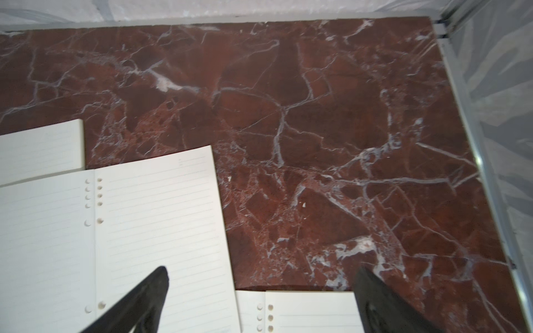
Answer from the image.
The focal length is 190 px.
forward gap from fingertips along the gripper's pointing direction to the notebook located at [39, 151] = 16.5 cm
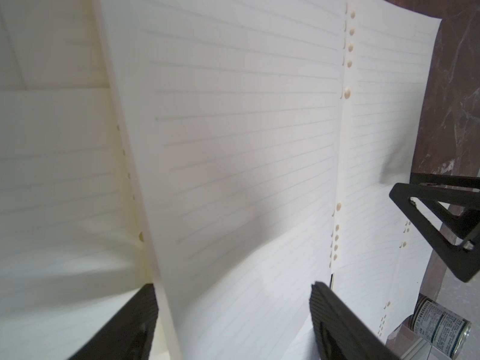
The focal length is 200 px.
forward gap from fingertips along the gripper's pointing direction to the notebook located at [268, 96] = 4.4 cm
